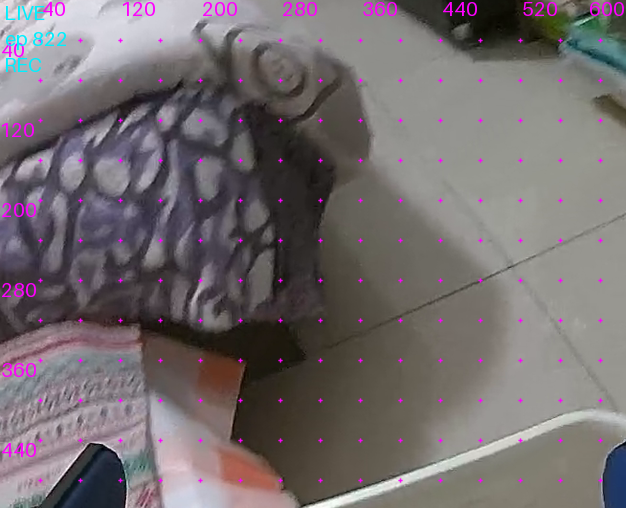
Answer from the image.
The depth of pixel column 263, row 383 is 27.9 inches.
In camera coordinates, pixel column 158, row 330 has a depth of 23.5 inches.
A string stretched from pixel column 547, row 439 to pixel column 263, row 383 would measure 18.6 inches.
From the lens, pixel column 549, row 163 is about 32.6 inches away.
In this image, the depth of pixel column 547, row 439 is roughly 11.0 inches.
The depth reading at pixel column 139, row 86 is 19.8 inches.
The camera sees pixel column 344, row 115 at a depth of 22.9 inches.
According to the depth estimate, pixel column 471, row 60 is 43.8 inches from the camera.
